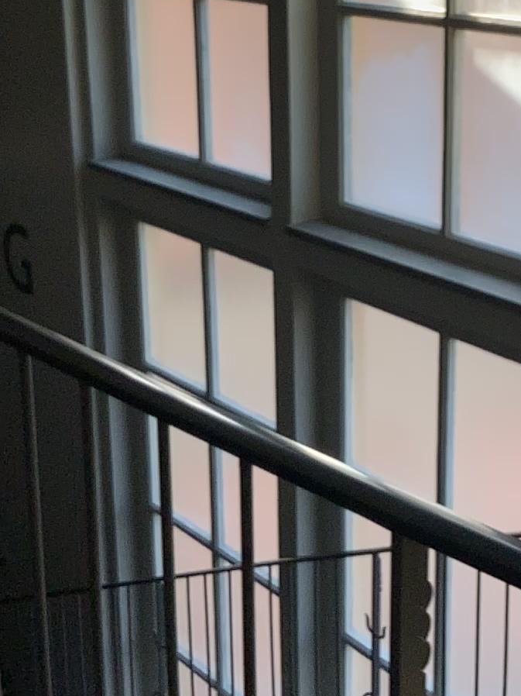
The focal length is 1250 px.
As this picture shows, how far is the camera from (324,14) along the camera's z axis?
4.84 m

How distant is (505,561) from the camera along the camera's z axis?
107cm

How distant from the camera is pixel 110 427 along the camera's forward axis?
4.80ft

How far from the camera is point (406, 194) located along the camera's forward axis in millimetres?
4921

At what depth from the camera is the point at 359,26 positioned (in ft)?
16.0

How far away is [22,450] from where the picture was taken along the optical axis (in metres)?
1.65

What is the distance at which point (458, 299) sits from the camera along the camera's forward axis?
4.61 metres
